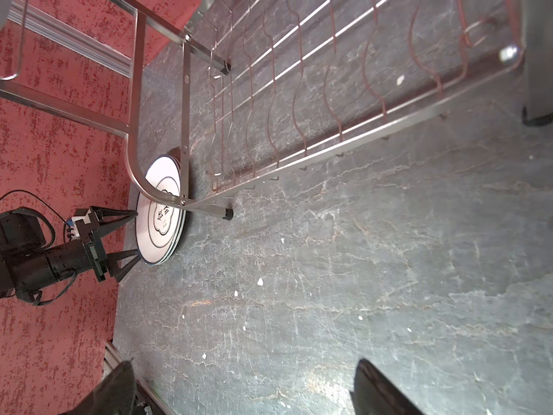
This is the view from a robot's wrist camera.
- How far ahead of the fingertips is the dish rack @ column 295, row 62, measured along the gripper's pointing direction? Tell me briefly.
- Approx. 12.5in.
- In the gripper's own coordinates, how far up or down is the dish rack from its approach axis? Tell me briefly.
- Go 4.5in up.
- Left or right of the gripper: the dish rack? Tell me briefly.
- I'm going with right.
